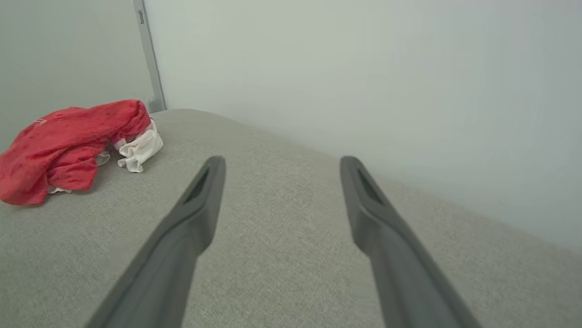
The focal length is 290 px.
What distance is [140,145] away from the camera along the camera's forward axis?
0.398m

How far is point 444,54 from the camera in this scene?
1.430 ft

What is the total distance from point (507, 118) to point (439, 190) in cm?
16.6

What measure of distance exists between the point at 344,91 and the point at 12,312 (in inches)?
21.51

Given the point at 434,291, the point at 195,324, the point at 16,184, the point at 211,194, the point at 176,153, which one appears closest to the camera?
the point at 434,291

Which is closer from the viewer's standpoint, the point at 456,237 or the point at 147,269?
the point at 147,269

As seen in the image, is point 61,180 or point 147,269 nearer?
point 147,269

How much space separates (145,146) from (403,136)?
1.413 feet

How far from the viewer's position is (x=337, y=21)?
20.04 inches

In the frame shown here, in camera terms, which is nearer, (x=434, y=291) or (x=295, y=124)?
(x=434, y=291)

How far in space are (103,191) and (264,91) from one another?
0.427 meters

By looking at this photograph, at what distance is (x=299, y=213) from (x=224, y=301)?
12.7cm

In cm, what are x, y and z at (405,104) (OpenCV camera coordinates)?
(19.8, -10.4, 50.3)

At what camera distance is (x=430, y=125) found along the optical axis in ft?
1.618

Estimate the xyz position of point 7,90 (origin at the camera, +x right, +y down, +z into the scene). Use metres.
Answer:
(-0.683, -0.175, 0.638)

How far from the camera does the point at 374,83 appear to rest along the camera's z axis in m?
0.519

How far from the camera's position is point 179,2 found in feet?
2.404

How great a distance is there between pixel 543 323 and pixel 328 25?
0.498 m

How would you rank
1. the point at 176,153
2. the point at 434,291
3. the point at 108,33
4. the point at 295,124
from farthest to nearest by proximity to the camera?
the point at 108,33
the point at 295,124
the point at 176,153
the point at 434,291

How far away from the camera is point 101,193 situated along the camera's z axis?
357mm

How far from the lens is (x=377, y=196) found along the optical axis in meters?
0.089

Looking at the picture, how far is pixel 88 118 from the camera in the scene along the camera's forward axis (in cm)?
37.7

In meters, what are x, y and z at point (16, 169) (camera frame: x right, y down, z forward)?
(-0.336, 0.007, 0.331)
